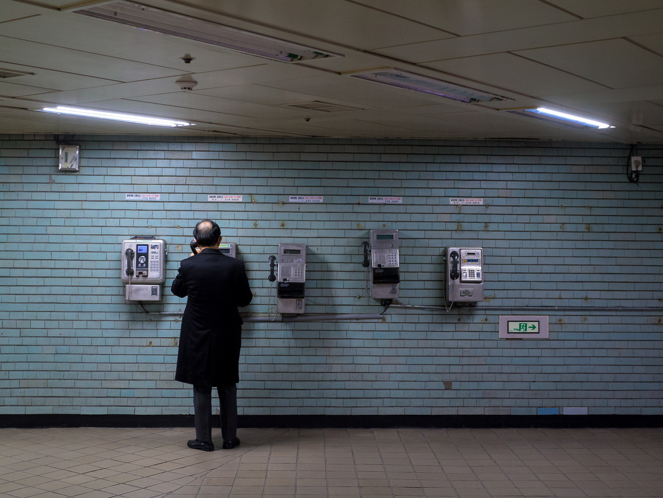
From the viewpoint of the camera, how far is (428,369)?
22.8 ft

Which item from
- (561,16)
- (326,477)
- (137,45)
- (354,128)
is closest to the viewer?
(561,16)

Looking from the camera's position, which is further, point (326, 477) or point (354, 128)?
point (354, 128)

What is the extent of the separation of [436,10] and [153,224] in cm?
471

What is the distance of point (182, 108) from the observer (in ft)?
17.9

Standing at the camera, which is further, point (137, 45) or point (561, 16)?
point (137, 45)

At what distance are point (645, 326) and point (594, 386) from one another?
0.94 meters

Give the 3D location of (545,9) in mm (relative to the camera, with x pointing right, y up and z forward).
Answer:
(1043, 1163, 2975)

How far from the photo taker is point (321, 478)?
519cm

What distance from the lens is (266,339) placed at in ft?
22.5

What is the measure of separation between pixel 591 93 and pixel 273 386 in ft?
14.3

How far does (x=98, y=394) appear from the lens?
6766 millimetres

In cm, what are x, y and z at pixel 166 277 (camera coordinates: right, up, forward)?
(-185, -32, 686)

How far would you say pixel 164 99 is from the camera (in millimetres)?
5094

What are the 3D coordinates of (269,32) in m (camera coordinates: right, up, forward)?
(-0.35, 1.21, 3.41)

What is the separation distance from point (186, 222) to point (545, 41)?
4529 millimetres

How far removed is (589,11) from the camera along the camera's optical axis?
117 inches

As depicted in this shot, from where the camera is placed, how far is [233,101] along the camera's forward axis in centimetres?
515

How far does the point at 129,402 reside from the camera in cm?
679

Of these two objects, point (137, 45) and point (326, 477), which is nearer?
point (137, 45)

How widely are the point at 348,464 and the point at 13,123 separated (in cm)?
474

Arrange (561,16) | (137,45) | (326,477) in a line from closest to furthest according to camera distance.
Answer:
(561,16)
(137,45)
(326,477)

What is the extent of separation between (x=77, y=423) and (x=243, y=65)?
4709 millimetres
